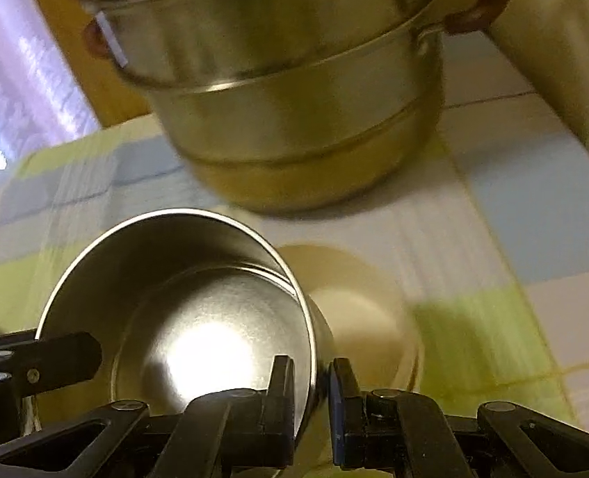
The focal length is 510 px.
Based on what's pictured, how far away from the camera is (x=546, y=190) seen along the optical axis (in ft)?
1.29

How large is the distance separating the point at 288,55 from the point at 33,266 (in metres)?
0.36

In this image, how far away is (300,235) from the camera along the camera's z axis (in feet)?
1.41

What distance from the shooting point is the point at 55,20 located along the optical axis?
0.53m

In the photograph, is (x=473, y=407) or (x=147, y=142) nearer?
(x=473, y=407)

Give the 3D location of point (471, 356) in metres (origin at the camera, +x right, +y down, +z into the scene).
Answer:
(0.115, 0.077, 0.319)

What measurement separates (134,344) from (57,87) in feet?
5.09

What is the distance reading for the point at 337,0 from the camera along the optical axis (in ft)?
0.97

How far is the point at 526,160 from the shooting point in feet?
1.38

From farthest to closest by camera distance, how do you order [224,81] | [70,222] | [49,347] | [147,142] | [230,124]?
[147,142], [70,222], [230,124], [224,81], [49,347]

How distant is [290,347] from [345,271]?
0.189ft

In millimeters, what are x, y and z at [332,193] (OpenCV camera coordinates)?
(30, -36, 408)

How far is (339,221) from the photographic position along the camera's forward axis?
0.43 m

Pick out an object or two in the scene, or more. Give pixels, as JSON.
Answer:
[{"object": "cream bowl", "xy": [367, 312]}]

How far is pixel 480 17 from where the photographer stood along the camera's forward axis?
313mm

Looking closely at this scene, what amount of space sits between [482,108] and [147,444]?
1.571ft

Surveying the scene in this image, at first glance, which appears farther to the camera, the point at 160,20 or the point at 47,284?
the point at 47,284

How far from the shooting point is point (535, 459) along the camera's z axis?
6.7cm
